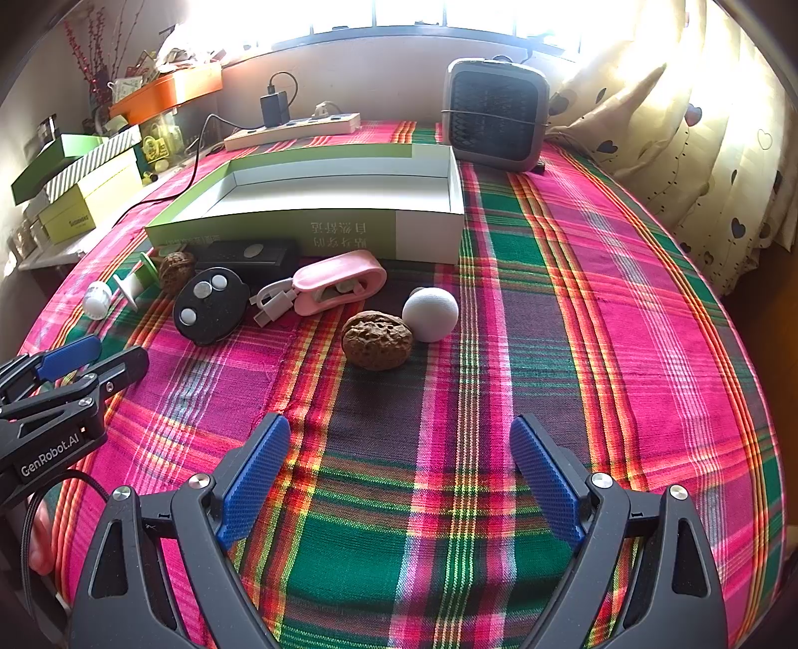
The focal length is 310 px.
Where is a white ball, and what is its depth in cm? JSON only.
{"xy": [430, 314], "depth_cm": 13.3}
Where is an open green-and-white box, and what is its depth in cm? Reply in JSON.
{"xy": [319, 234], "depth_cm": 17.0}
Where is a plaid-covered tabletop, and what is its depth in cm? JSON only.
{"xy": [573, 310], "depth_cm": 15.8}
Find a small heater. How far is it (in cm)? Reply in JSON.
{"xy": [494, 117], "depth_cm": 25.0}
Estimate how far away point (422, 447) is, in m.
0.11
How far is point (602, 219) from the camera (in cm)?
23.9
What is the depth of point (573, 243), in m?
0.20
